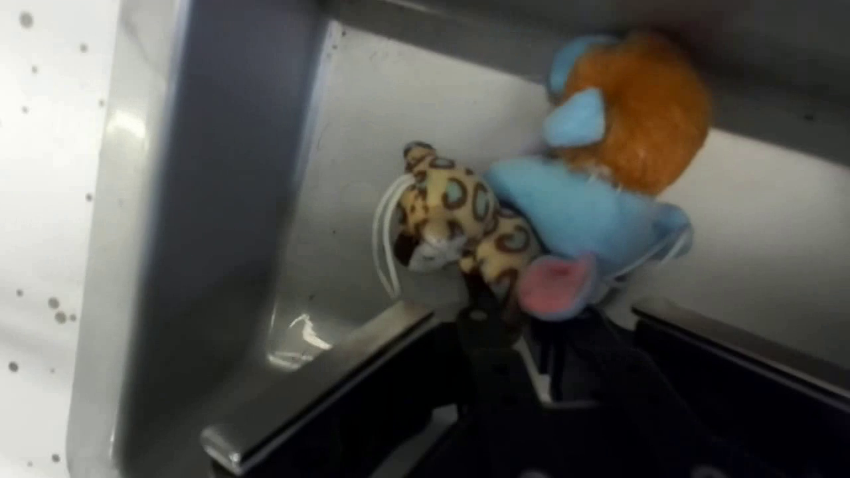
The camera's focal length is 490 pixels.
- the toy seen at [627, 123] - width: 4.7 centimetres
